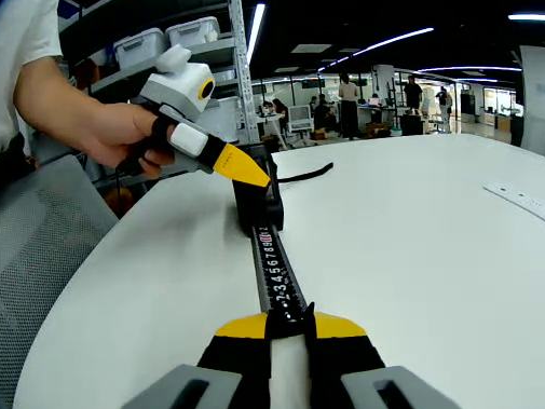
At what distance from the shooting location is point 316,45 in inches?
167.42

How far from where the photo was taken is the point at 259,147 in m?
0.23

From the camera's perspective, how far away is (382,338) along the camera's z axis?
0.10m

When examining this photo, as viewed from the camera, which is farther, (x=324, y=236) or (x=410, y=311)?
(x=324, y=236)

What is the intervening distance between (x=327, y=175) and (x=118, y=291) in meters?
0.33

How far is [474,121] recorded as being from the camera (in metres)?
3.85

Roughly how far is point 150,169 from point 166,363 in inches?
8.09

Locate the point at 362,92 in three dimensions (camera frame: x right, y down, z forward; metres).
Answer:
(2.236, -2.895, 5.016)

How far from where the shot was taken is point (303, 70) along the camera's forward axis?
514.2 cm

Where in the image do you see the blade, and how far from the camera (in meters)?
(272, 262), 0.160 meters

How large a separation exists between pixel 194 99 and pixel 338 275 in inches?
9.00

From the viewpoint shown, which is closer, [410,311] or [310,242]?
[410,311]

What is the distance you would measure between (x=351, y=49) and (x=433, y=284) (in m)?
5.96

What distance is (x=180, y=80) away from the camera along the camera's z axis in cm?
20.7

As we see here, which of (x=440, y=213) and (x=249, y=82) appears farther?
(x=249, y=82)

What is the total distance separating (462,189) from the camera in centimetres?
23.3

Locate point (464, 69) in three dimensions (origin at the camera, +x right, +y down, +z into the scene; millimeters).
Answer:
(5044, -3708, 3645)

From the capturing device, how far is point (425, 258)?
0.14 meters
